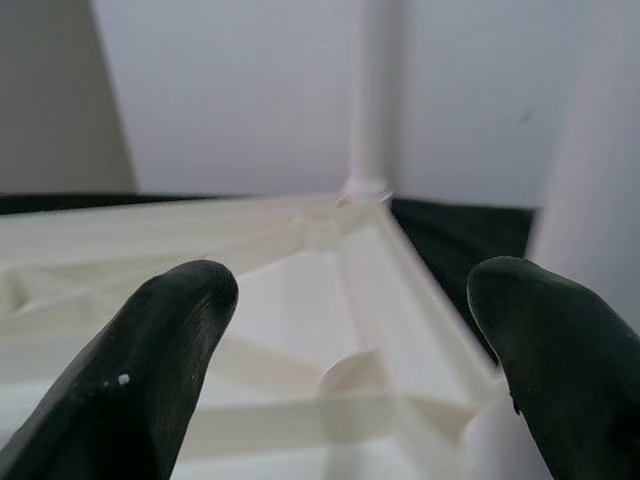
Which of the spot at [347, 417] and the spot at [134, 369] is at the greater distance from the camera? the spot at [347, 417]
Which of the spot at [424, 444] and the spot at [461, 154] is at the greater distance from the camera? the spot at [461, 154]
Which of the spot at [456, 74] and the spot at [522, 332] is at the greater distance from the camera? the spot at [456, 74]
